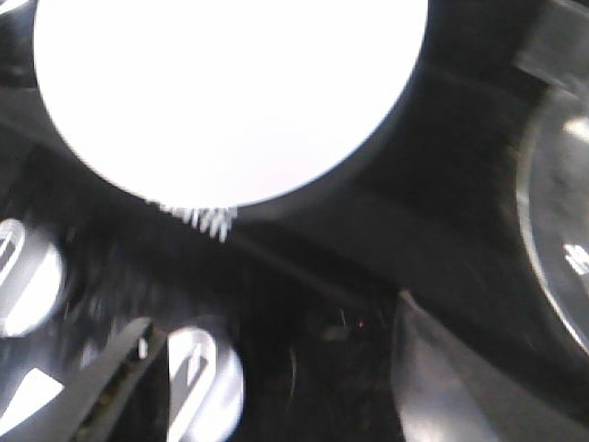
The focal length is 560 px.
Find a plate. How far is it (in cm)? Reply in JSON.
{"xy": [232, 63], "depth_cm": 26.6}
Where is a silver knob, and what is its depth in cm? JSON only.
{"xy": [198, 388], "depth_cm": 20.5}
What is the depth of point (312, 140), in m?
0.25
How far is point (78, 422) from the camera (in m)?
0.08
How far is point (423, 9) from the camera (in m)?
0.23
